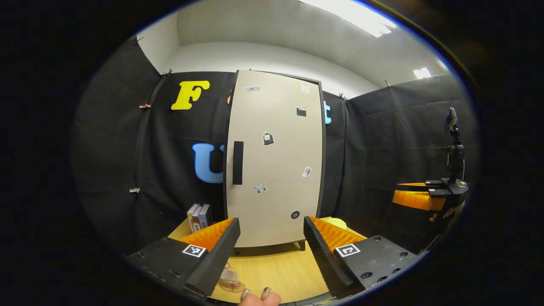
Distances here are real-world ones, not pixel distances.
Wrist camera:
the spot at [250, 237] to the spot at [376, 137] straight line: 1.274 m
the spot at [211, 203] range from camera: 0.858 m
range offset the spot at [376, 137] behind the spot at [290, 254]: 0.423 m
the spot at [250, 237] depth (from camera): 0.485 m
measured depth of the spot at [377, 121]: 0.916 m
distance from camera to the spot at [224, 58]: 0.988 m
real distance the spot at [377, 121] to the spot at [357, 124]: 0.244 m
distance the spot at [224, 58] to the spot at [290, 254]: 1.856 m
